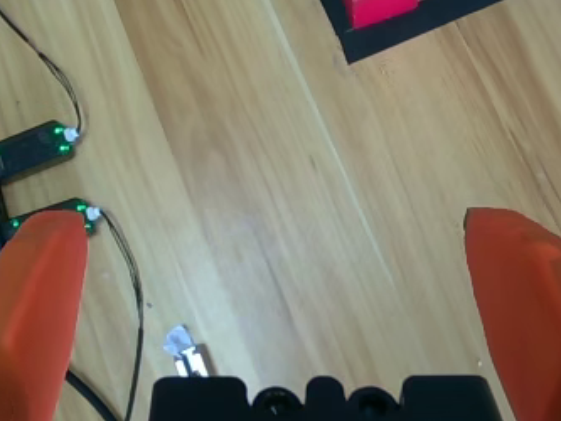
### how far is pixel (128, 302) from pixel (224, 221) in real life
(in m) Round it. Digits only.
0.08

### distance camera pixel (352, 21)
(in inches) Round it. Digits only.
16

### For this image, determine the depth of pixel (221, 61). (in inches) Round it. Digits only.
16

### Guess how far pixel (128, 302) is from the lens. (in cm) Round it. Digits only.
39

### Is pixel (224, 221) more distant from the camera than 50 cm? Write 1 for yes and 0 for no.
0

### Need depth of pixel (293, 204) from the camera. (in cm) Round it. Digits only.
39

